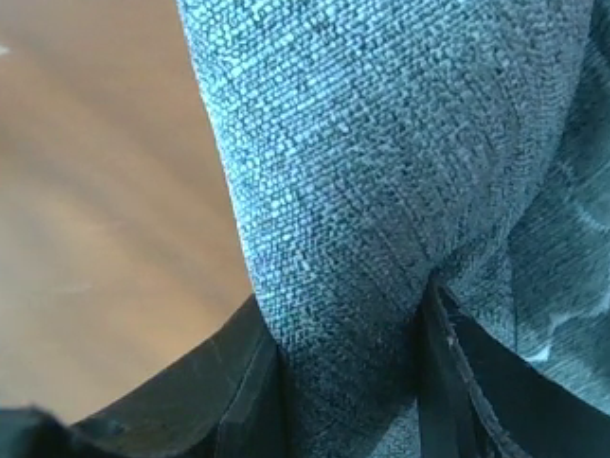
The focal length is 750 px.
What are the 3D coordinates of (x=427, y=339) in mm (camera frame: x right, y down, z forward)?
(18, 17, 112)

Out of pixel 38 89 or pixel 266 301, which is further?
pixel 38 89

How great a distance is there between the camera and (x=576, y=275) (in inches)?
5.22

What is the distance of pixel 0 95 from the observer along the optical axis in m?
0.26

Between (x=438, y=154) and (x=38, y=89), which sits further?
(x=38, y=89)

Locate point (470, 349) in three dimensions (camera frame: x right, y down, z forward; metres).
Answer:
(0.023, 0.016, 0.102)

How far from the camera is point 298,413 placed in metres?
0.11

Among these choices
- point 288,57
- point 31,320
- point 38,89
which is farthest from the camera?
point 31,320

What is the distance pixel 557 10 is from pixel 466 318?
0.155ft

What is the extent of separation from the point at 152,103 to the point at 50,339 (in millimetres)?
165

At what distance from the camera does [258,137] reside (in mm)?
102

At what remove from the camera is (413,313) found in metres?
0.12

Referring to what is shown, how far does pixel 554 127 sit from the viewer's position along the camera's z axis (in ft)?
0.36

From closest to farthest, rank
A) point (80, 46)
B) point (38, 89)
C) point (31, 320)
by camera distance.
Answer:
point (80, 46), point (38, 89), point (31, 320)

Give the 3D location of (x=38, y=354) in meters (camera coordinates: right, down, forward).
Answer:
(-0.119, 0.056, 0.347)

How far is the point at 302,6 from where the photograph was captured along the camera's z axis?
0.304ft

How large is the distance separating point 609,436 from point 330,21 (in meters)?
0.06

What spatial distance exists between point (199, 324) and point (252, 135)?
0.481ft

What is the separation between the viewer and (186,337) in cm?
25.0

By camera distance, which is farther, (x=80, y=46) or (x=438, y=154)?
(x=80, y=46)

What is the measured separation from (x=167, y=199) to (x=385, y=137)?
131 mm

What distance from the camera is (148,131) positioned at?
8.23 inches

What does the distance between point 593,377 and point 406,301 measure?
0.05m
